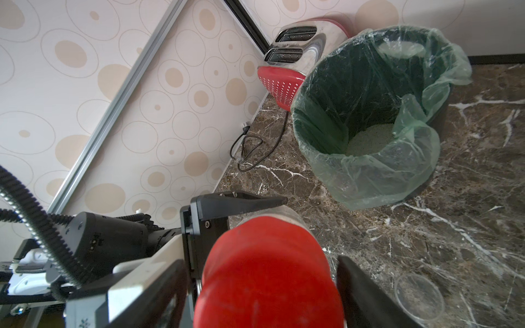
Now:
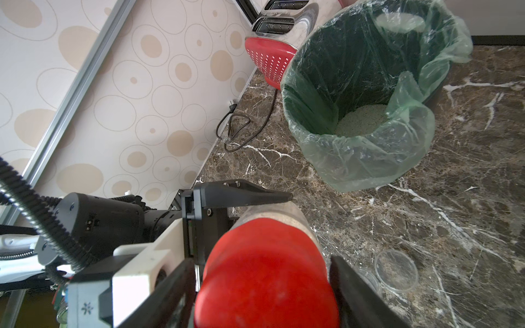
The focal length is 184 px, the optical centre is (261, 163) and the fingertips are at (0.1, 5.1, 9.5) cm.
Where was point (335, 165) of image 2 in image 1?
[345, 183]
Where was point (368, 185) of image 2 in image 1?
[379, 203]
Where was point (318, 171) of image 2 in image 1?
[330, 190]
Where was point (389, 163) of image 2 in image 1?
[397, 181]
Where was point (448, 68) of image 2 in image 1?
[448, 90]
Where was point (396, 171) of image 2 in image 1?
[405, 188]
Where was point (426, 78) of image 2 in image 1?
[428, 100]
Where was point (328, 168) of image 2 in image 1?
[338, 186]
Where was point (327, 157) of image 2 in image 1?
[336, 175]
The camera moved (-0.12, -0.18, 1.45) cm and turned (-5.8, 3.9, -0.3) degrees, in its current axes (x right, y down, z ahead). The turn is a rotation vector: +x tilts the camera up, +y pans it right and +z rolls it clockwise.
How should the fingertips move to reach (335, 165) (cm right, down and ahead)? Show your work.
Match in image 1: (345, 183)
Lens distortion: small
Without the rotation = (345, 183) rotated by (5.8, -3.9, 0.3) degrees = (330, 164)
Disparity in x = 330 - 335 = -5 px, too small to triangulate
Estimated depth ≈ 21.9 cm
Right of the camera = (x - centre x) * depth / focal length = (335 - 261) * 21.9 / 184 = 8.8 cm
Down from the camera = (y - centre y) * depth / focal length = (165 - 163) * 21.9 / 184 = 0.2 cm
From the fingertips = (right, down, depth) - fingertips = (8.8, 0.2, 21.9) - (0.1, 5.1, 9.5) = (8.7, -4.9, 12.4) cm
If I closed now, would that point be between the fingertips? no
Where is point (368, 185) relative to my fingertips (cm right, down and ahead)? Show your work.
Match in image 1: (379, 203)
Lens distortion: small
Without the rotation = (379, 203) rotated by (5.8, -3.9, 0.3) degrees = (360, 183)
Disparity in x = 360 - 368 = -8 px, too small to triangulate
Estimated depth ≈ 20.4 cm
Right of the camera = (x - centre x) * depth / focal length = (368 - 261) * 20.4 / 184 = 11.9 cm
Down from the camera = (y - centre y) * depth / focal length = (185 - 163) * 20.4 / 184 = 2.4 cm
From the fingertips = (right, down, depth) - fingertips = (11.9, 2.4, 20.4) - (0.1, 5.1, 9.5) = (11.8, -2.7, 10.9) cm
If I closed now, would that point be between the fingertips? no
